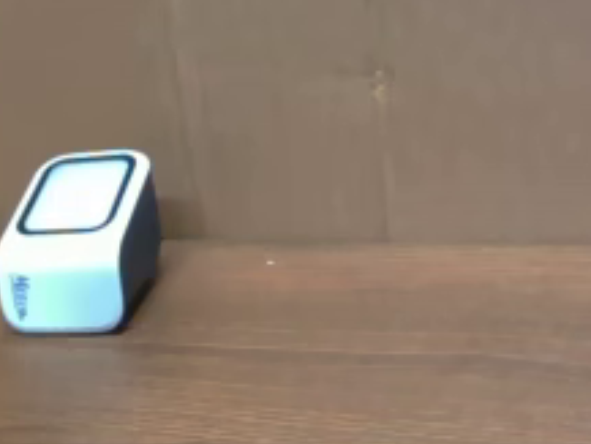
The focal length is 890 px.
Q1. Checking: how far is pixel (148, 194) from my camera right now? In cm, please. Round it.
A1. about 61cm

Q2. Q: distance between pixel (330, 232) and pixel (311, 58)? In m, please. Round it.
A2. about 0.13m

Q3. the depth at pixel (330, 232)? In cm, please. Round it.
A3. about 68cm

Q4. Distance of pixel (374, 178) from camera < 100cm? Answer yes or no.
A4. yes

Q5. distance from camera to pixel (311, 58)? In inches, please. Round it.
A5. about 25in

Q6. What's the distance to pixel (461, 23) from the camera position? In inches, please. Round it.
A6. about 23in

